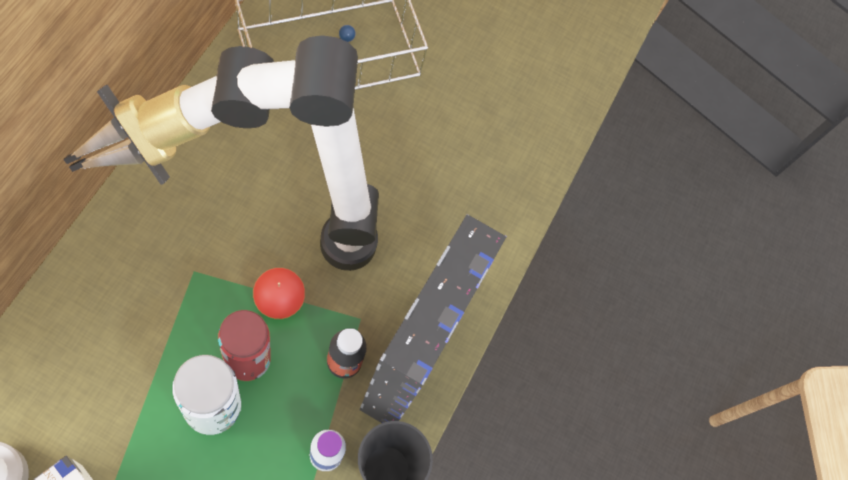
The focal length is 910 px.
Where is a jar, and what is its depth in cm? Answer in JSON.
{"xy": [245, 344], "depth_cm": 108.5}
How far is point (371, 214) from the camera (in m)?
1.171
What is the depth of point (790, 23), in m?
2.780
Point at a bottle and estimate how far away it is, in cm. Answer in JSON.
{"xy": [346, 353], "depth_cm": 113.4}
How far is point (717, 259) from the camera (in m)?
2.446
